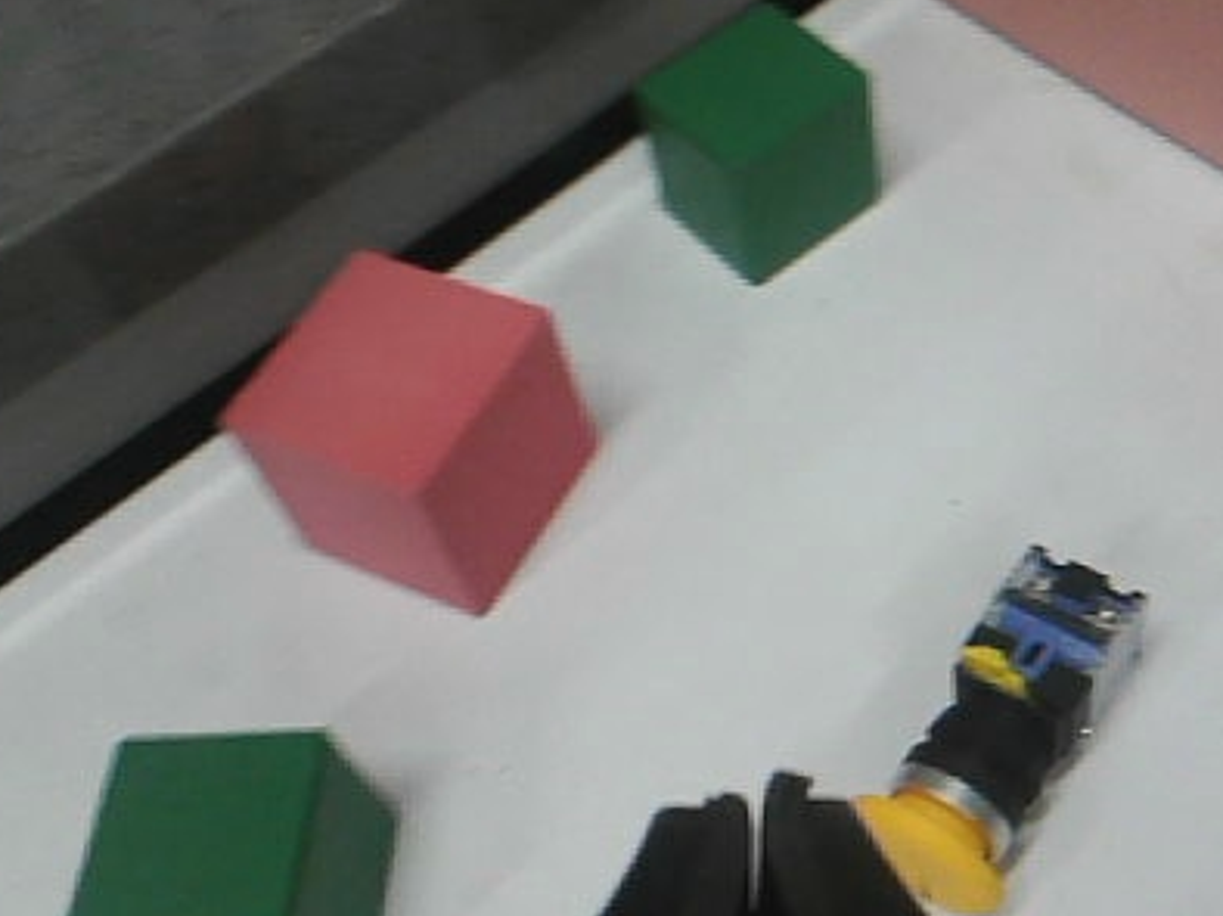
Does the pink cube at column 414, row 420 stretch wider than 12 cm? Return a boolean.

false

